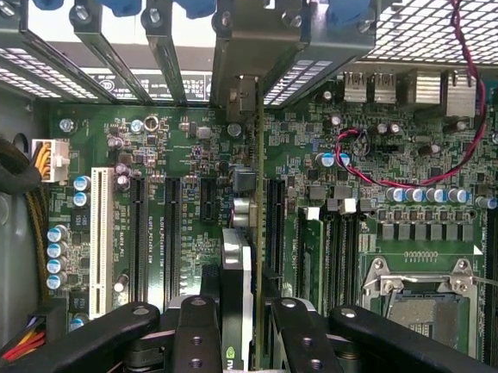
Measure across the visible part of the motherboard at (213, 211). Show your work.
Physical size ≈ 27.3 cm
Edges: (51, 199), (487, 232)
Size in pixels = sqrt((487 - 51)^2 + (232 - 199)^2) = 437 px
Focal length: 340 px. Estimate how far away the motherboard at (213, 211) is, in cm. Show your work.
Distance = focal length * physical size / size in pixels = 340 * 27.3 / 437 = 21.2 cm
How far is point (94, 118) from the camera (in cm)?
20.2
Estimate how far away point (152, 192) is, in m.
0.204
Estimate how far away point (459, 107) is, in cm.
18.5
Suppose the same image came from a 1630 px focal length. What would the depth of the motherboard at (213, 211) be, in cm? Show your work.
Distance = focal length * physical size / size in pixels = 1630 * 27.3 / 437 = 101.8 cm
